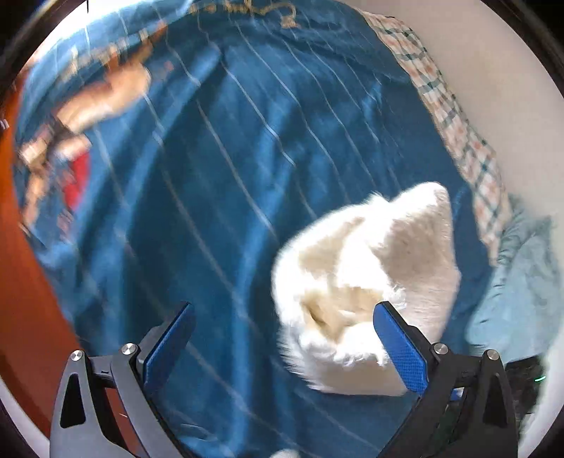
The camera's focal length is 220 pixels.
Query: point x=383, y=118 further than 7 inches from cam
Return a boolean.
Result: True
Query: What's the depth to point x=204, y=263? Use inches. Round it.
Result: 8 inches.
Query: Is point x=127, y=224 farther from the camera than point x=230, y=186, or is it the other way around?
Result: Point x=230, y=186.
